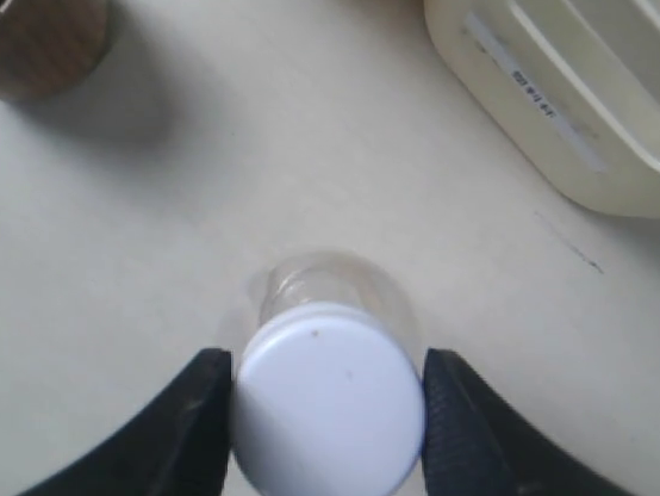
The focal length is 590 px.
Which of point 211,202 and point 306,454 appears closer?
point 306,454

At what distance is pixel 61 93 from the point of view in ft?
0.856

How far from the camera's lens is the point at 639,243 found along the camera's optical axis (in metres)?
0.266

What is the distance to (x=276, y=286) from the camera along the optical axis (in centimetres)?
26.2

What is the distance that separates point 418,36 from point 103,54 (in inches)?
5.51

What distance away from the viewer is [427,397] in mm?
114

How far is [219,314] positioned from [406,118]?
12.1 cm

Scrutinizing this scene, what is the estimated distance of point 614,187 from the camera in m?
0.207

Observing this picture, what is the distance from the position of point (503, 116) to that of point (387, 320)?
10.1 cm

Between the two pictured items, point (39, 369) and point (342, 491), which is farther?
point (39, 369)

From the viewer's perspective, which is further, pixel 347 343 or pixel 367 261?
pixel 367 261

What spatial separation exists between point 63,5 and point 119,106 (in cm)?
5.9

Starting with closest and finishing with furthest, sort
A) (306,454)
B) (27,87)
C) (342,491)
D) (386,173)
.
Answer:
(306,454), (342,491), (27,87), (386,173)

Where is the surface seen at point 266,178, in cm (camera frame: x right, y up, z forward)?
(-2.9, 3.1, 26.3)

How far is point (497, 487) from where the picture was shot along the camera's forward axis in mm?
80

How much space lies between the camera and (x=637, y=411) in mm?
268

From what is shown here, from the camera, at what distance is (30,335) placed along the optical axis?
0.262 meters

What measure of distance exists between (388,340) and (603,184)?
0.141 m

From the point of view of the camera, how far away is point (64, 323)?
26.2cm

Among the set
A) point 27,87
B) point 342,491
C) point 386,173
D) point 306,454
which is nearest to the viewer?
point 306,454

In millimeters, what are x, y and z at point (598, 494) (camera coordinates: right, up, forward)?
(33, -30, 73)

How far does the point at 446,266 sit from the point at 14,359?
0.195 meters

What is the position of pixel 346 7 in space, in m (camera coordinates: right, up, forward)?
(0.007, 0.108, 0.262)
